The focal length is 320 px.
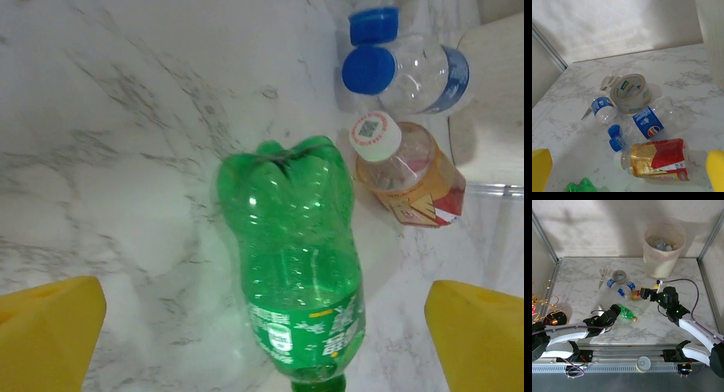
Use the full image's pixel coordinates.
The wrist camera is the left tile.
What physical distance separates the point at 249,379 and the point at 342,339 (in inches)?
2.92

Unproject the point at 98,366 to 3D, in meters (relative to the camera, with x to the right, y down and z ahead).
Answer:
(-0.065, 0.069, 0.127)

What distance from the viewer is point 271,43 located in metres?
0.182

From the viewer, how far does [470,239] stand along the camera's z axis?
53.5 centimetres

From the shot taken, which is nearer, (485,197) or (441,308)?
(441,308)

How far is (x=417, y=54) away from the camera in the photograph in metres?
0.217

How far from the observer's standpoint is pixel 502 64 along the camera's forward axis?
364mm

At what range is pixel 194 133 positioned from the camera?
15.1 centimetres

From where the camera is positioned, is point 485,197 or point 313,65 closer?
point 313,65

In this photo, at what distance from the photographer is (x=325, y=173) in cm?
13.3

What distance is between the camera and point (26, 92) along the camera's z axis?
0.106 m

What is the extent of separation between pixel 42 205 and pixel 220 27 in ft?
0.372

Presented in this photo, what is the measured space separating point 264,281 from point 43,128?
0.102m

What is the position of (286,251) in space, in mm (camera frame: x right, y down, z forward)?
(11, 24, 135)

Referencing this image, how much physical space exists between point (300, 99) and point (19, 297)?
17.4cm

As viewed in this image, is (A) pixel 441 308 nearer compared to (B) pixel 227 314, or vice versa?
(A) pixel 441 308

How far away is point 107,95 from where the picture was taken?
0.123 meters

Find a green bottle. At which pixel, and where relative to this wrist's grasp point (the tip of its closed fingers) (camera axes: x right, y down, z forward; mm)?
[299,269], offset (15, 2, 40)
